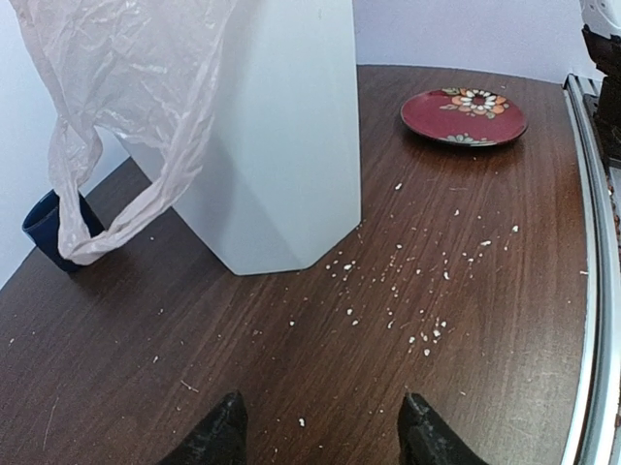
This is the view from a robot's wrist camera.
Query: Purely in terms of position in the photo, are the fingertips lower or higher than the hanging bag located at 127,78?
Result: lower
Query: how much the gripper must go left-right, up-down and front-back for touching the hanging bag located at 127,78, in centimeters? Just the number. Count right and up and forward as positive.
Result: [-9.5, +10.7, +8.4]
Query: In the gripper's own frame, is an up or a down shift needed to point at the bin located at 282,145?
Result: up
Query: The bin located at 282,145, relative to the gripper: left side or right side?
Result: left
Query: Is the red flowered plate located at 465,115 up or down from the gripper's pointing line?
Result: up
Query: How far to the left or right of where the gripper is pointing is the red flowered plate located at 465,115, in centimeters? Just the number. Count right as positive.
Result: +17.8
